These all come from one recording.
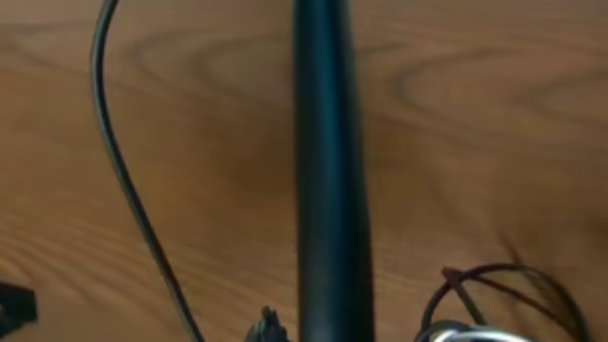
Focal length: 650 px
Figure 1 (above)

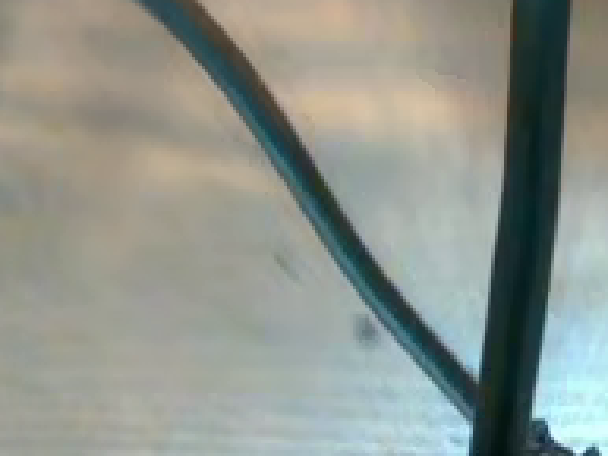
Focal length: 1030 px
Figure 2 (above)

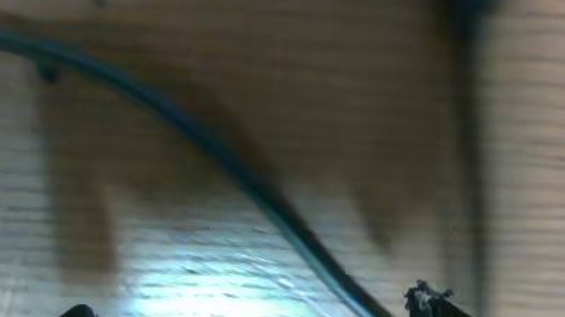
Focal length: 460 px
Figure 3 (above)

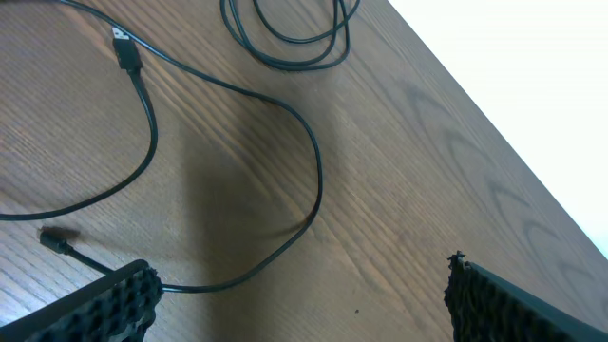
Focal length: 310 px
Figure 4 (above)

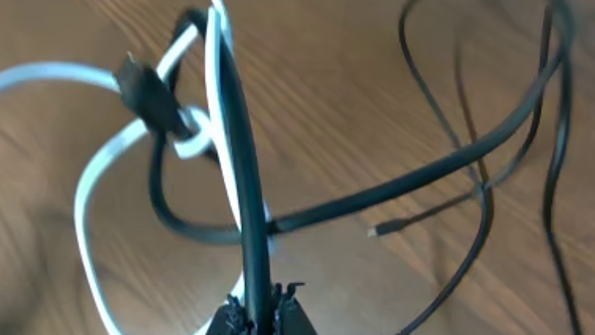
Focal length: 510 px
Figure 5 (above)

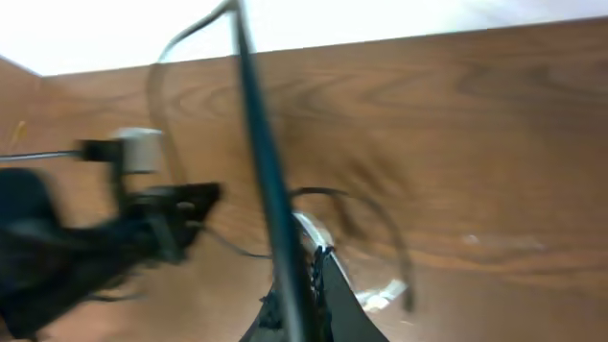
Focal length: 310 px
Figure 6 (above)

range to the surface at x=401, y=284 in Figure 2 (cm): 19
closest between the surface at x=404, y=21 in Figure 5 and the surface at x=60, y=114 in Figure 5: surface at x=404, y=21 in Figure 5
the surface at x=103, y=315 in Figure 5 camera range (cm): 48
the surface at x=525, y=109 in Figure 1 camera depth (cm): 50
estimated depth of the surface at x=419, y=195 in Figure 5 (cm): 44
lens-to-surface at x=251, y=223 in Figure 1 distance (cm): 55
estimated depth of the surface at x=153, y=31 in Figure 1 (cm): 67
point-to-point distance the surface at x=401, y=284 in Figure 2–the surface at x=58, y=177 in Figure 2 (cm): 7
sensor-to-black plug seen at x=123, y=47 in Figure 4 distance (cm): 27
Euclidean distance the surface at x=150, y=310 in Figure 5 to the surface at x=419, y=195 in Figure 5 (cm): 26
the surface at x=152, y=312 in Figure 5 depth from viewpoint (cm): 47
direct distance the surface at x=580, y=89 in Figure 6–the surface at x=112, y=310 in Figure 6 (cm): 80
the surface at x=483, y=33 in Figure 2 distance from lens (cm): 18
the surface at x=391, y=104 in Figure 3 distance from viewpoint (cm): 11
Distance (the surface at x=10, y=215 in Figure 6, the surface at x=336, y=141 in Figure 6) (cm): 39
